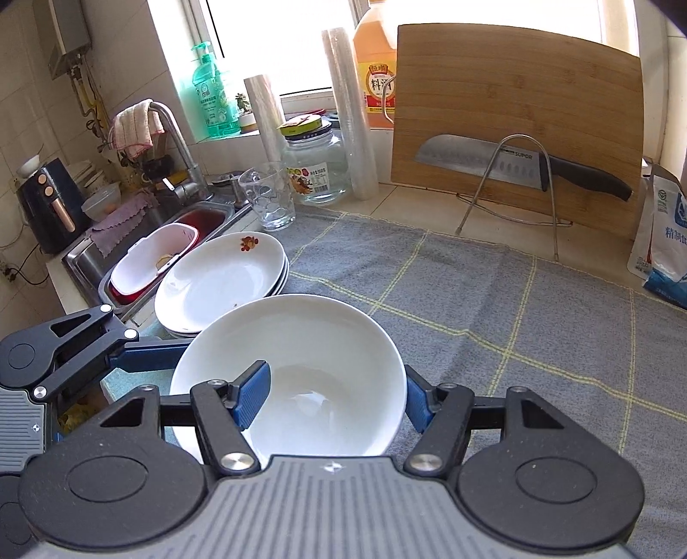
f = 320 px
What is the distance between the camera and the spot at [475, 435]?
8.8 inches.
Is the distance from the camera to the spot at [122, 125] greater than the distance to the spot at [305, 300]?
Yes.
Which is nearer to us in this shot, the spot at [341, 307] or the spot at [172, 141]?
The spot at [341, 307].
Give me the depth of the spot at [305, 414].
6.1 inches.
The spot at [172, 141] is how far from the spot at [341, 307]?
39.1 inches.
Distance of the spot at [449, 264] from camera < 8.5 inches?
No.
